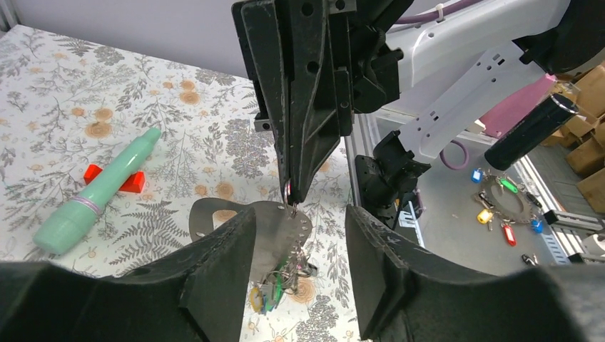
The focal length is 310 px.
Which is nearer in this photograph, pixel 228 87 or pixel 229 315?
pixel 229 315

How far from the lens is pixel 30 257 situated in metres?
0.38

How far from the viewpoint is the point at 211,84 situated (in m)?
0.68

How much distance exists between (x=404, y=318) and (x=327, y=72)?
16.9cm

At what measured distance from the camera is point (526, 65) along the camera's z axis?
14.43 inches

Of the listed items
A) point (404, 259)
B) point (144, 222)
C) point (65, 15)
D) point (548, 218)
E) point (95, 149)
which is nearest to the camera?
point (404, 259)

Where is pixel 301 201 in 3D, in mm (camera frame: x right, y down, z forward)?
(-1, 16, 177)

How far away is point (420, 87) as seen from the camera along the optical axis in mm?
796

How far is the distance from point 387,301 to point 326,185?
52.3cm

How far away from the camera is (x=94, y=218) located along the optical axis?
410 millimetres

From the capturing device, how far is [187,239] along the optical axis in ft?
1.49

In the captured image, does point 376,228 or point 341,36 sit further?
point 341,36

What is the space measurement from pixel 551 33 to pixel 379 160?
0.906 ft

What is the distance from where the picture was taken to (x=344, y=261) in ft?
1.67

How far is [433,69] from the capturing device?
1.086 feet

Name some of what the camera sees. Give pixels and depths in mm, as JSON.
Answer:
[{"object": "red cap", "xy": [133, 183], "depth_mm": 462}]

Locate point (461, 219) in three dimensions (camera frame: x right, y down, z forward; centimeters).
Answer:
(33.6, 9.6, 65.2)

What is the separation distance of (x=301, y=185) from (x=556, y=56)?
364mm
